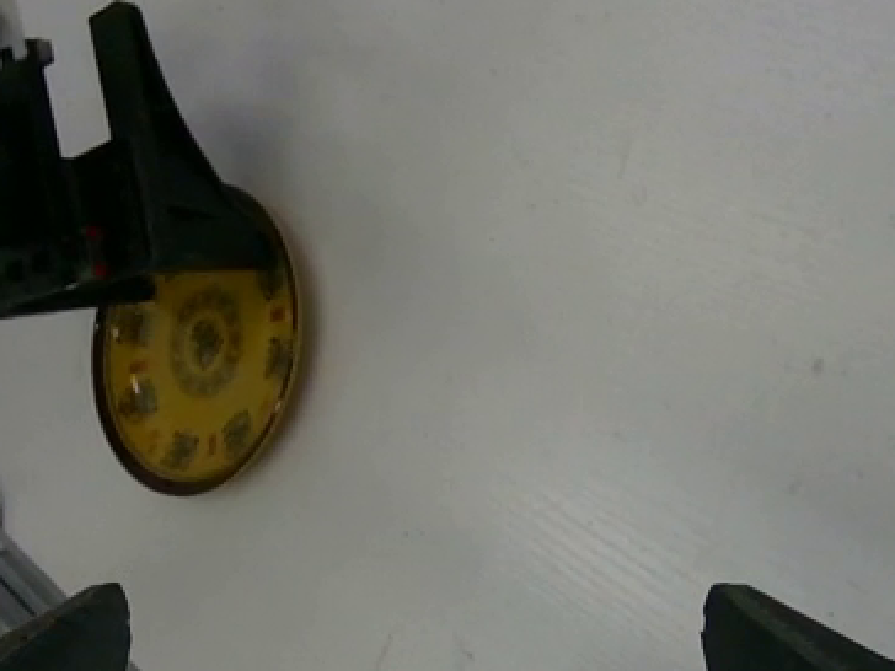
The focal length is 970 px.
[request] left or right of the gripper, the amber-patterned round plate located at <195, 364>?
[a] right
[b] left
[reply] [b]
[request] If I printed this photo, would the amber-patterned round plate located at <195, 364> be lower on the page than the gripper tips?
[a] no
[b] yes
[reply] [a]
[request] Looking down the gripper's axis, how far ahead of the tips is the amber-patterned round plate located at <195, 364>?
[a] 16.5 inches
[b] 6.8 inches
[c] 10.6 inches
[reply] [c]
